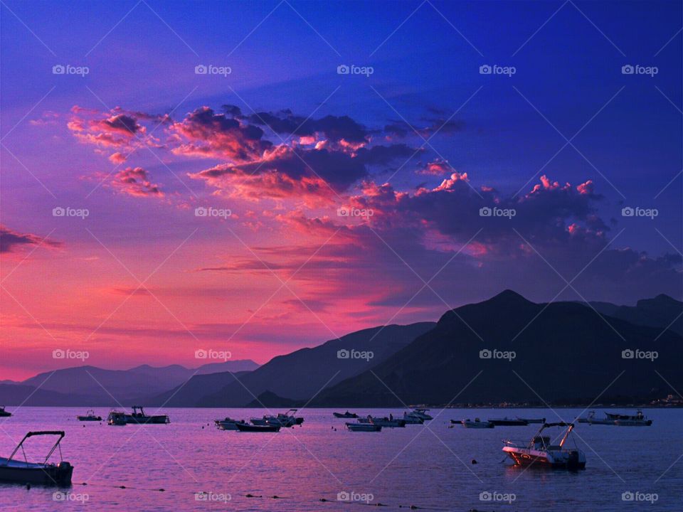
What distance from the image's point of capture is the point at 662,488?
74562 mm

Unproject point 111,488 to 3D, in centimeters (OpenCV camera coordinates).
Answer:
(-2065, 2090, 7381)

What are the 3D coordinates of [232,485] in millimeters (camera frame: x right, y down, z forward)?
(-10211, 21454, 76938)

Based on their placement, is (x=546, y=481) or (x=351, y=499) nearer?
(x=351, y=499)

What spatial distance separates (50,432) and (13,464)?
13.4 feet

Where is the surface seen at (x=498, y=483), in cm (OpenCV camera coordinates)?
(1498, 2170, 7856)

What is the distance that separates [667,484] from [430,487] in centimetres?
2292

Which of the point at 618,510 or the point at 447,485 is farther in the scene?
the point at 447,485

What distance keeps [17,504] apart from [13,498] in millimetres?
3232

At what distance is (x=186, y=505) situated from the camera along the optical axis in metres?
62.7

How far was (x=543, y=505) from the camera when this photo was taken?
64.4 meters

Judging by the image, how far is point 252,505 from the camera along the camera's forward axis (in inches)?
2480

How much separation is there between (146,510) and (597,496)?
123ft

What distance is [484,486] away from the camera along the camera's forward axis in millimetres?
76250

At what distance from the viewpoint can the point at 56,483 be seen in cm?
7381

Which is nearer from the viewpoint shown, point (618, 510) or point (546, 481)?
point (618, 510)

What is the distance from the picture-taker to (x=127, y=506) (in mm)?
62188

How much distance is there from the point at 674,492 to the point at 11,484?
59.0 meters

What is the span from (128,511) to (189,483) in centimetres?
1895

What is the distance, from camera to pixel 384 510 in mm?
60094

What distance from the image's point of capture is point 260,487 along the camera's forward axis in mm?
75750
